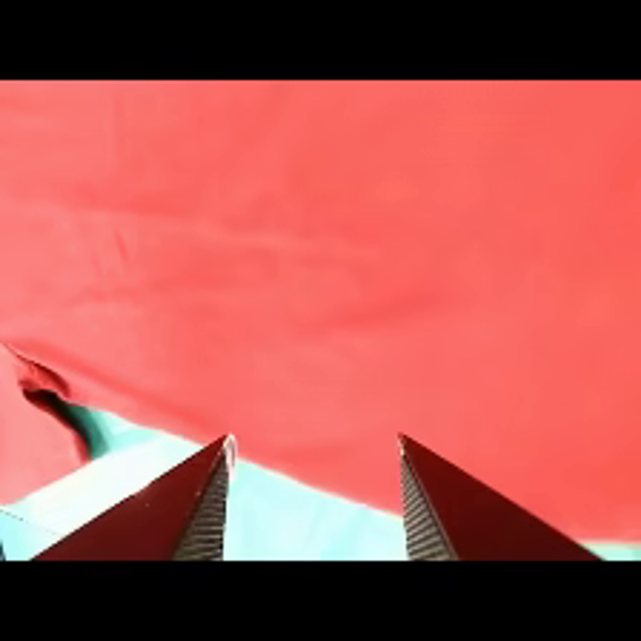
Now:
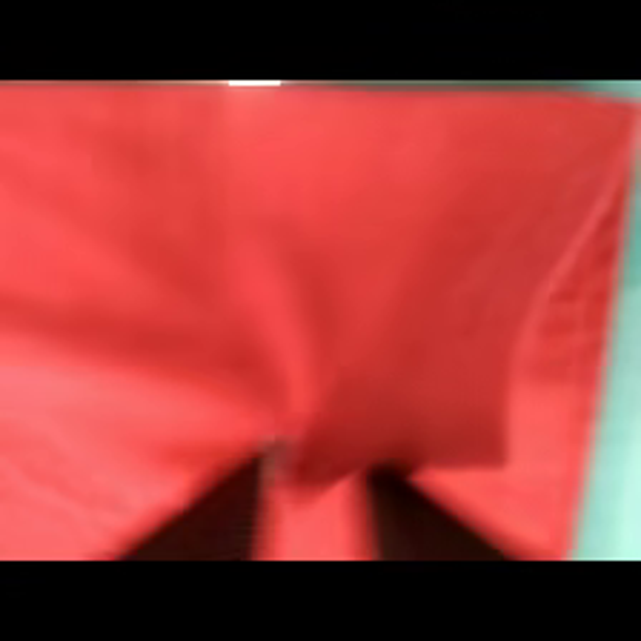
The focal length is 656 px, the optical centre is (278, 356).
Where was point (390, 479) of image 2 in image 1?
on the gripper
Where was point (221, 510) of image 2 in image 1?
on the gripper
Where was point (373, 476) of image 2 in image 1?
on the gripper
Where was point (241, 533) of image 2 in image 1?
on the gripper
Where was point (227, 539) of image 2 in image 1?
on the gripper
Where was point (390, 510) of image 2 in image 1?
on the gripper
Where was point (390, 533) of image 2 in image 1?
on the gripper
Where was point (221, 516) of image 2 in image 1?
on the gripper
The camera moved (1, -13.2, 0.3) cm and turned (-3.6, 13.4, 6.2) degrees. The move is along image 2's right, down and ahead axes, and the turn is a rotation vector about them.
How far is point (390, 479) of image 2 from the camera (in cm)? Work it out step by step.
Match in image 1: it moves with the camera, so can't triangulate
Depth by eye ≈ 13.3 cm
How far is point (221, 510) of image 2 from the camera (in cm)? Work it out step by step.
Match in image 1: it moves with the camera, so can't triangulate
Depth by eye ≈ 12.3 cm
